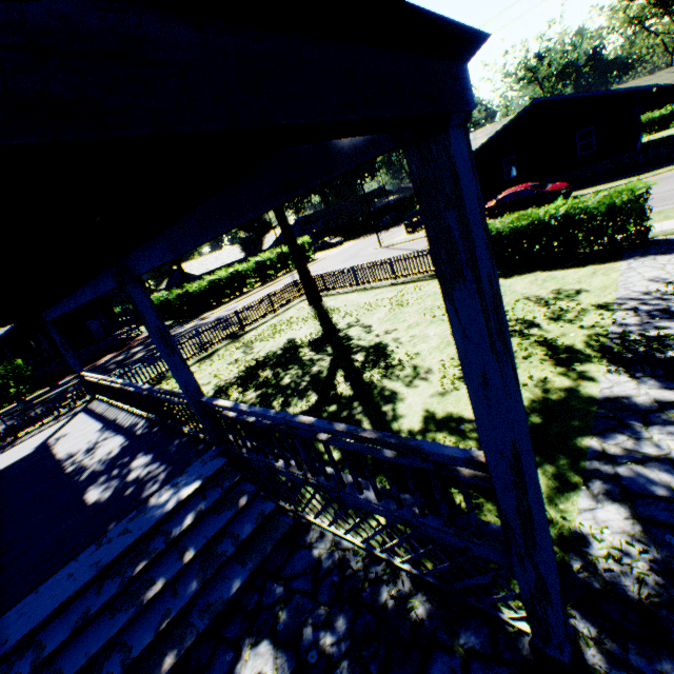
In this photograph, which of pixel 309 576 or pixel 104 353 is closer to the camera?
pixel 309 576

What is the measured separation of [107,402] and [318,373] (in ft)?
24.9

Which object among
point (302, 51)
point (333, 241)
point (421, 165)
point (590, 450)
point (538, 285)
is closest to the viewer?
point (302, 51)

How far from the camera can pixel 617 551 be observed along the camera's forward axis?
3422 mm

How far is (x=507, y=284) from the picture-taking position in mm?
11422

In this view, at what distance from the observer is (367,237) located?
48.0 metres

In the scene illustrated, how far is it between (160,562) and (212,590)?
2.67 ft

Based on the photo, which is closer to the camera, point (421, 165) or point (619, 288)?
point (421, 165)

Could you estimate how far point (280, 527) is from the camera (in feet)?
16.0

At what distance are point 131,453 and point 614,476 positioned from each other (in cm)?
843

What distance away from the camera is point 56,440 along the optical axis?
386 inches

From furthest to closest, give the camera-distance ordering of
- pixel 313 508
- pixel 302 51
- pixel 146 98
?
pixel 313 508 → pixel 302 51 → pixel 146 98

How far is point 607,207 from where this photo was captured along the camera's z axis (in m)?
10.3

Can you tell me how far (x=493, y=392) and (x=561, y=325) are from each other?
23.3 feet

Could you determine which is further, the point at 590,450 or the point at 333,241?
the point at 333,241

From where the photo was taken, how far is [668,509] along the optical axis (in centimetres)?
361

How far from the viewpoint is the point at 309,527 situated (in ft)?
16.6

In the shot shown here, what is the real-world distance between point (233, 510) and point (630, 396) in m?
6.25

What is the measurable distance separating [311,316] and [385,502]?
13.4 m

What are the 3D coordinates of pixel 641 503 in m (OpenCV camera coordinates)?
(3.39, 1.85, 3.74)

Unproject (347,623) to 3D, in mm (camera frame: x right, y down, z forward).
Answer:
(109, 3137, 3684)

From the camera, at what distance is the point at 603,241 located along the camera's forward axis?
35.1 feet

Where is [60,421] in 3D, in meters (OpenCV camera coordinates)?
(-9.47, 2.90, 11.55)
